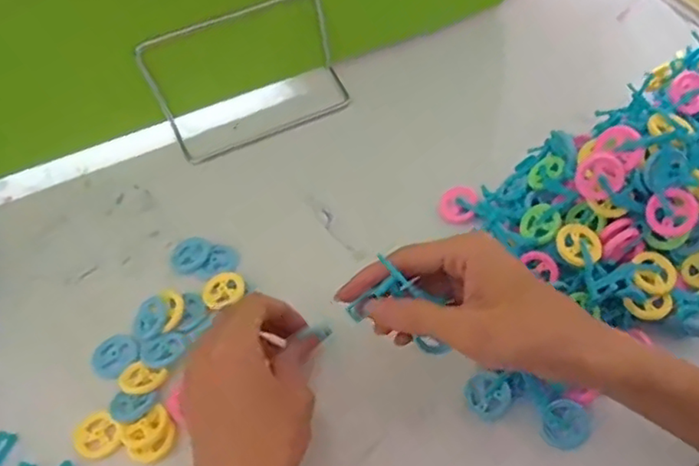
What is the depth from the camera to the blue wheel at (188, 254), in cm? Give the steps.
Edge pixels: (171, 256), (209, 256)
True size parallel to the image plane ≈ 2.8 cm
Size in pixels = 209 − 171 = 38 px
Focal length ≈ 610 px
Depth = focal length × true size / size in pixels = 610 × 2.8 / 38 = 44.9 cm
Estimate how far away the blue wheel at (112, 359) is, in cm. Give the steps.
Edge pixels: (95, 373), (134, 338)
True size parallel to the image plane ≈ 3.4 cm
Size in pixels = √((134 − 95)² + (373 − 338)²) = 52 px
Depth = focal length × true size / size in pixels = 610 × 3.4 / 52 = 39.9 cm
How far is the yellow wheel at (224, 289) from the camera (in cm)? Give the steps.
Edge pixels: (202, 300), (244, 279)
True size parallel to the image plane ≈ 3.3 cm
Size in pixels = √((244 − 202)² + (300 − 279)²) = 47 px
Depth = focal length × true size / size in pixels = 610 × 3.3 / 47 = 42.8 cm
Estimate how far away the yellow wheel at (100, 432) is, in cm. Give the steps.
Edge pixels: (72, 438), (120, 438)
True size parallel to the image plane ≈ 3.0 cm
Size in pixels = 120 − 72 = 48 px
Depth = focal length × true size / size in pixels = 610 × 3.0 / 48 = 38.1 cm
